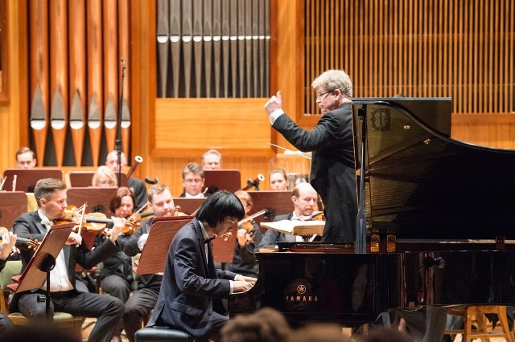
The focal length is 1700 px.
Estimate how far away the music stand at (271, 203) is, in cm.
1242.2
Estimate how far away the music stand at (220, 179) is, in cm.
1365.6
